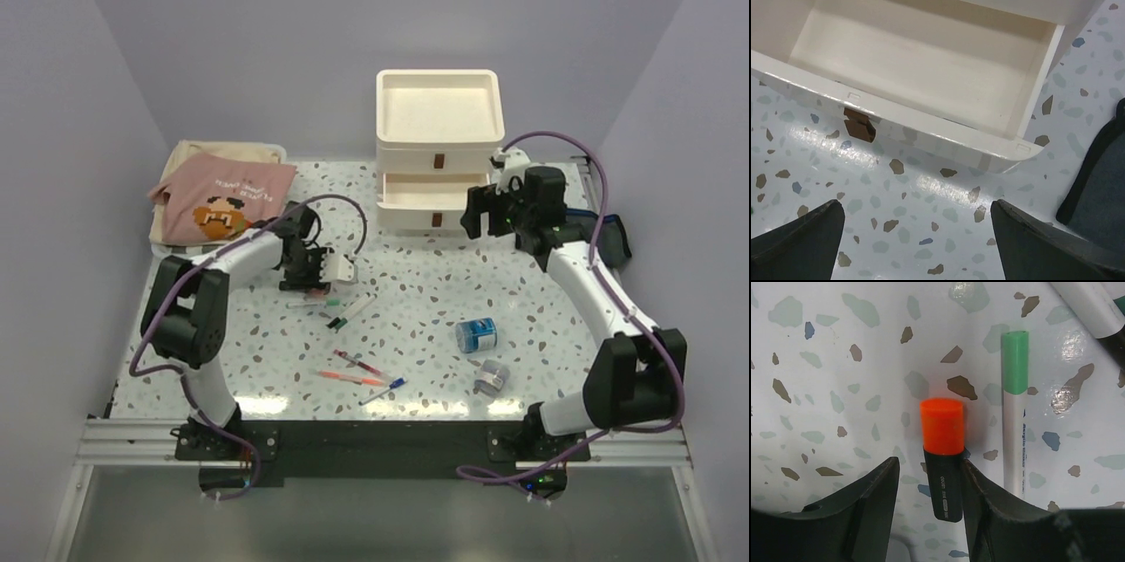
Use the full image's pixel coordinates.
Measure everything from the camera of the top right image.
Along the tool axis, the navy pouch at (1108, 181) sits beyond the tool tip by 110 mm.
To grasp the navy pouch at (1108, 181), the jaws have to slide right.
